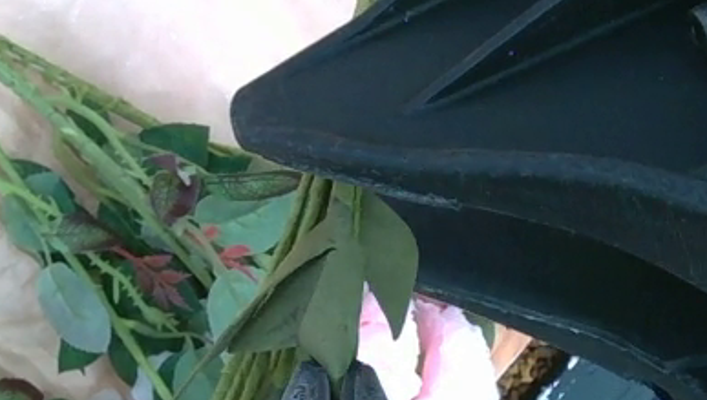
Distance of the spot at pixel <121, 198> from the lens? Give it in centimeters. 32.3 centimetres.
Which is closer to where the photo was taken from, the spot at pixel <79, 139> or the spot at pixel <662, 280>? The spot at pixel <662, 280>.
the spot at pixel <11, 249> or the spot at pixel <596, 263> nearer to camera The spot at pixel <596, 263>.
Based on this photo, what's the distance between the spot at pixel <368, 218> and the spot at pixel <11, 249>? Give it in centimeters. 22.7 centimetres.
